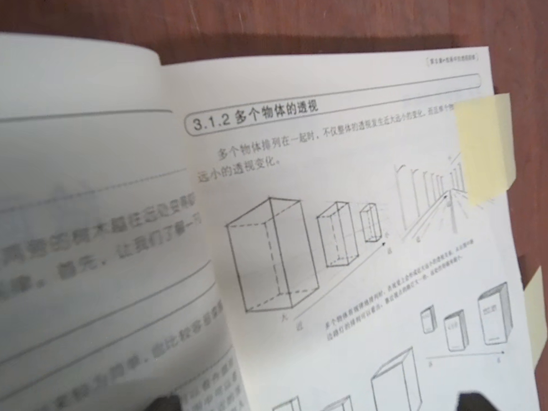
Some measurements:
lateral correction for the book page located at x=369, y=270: right
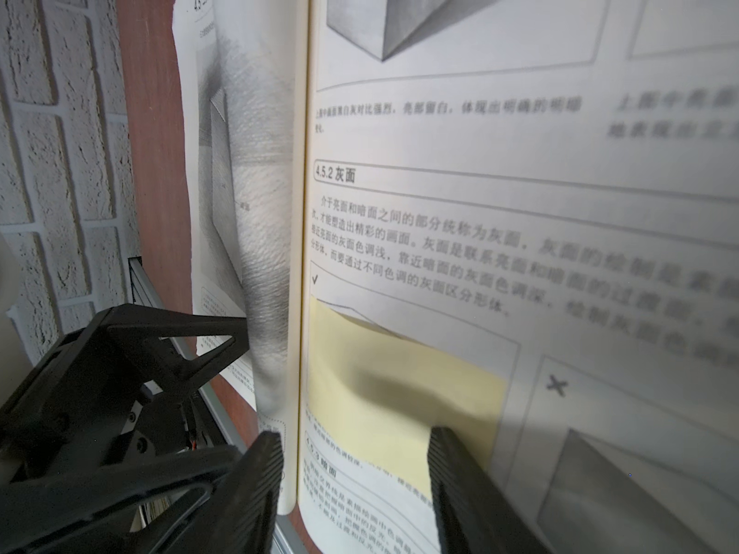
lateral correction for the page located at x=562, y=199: right
